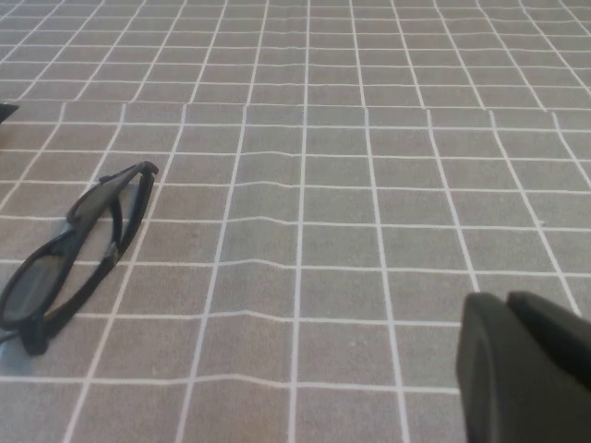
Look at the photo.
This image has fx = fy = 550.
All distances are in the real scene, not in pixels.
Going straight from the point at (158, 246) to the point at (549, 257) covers 23.5 cm.
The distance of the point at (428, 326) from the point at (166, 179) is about 20.4 cm.
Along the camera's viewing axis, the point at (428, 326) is 29.2 cm out.
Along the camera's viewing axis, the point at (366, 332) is 28.7 cm out.
